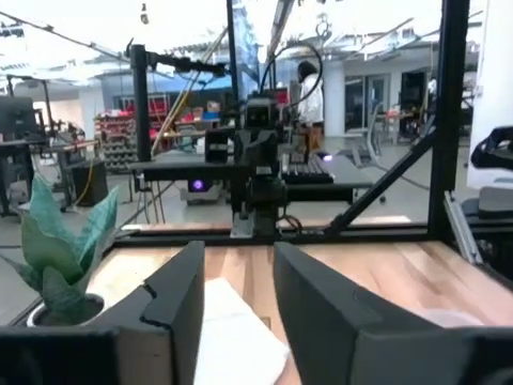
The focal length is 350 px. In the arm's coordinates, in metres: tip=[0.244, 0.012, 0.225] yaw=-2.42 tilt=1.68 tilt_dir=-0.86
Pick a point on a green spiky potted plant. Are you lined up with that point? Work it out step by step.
Green spiky potted plant: pixel (63, 255)
Going straight down, the gripper lands: below the image
Error right in the image ≈ -0.174 m
Error up in the image ≈ 0.243 m
Image right, in the arm's axes = (cos(yaw), sin(yaw)) = (cos(-2.42), sin(-2.42)) = (-0.751, -0.661)
Image up, in the arm's axes = (-sin(yaw), cos(yaw)) = (0.661, -0.751)
Move = error right · image right + error up · image up = -0.174 · (-0.751, -0.661) + 0.243 · (0.661, -0.751) = (0.291, -0.067) m
New position = tip + move = (0.244, 0.012) + (0.291, -0.067) = (0.535, -0.055) m
Distance to move = √(0.291² + (-0.067)²) = 0.299 m
Lined up (within 0.02 m)? 0.299 ≥ 0.02, so no
